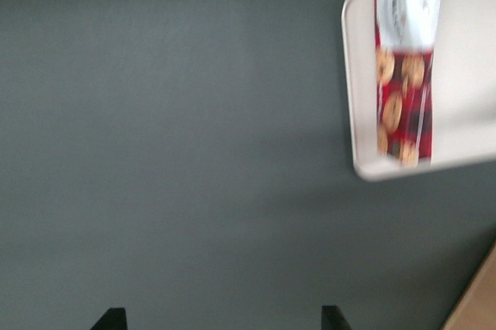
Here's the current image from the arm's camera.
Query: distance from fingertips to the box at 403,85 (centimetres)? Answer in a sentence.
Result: The box at 403,85 sits 41.5 cm from the gripper's fingertips.
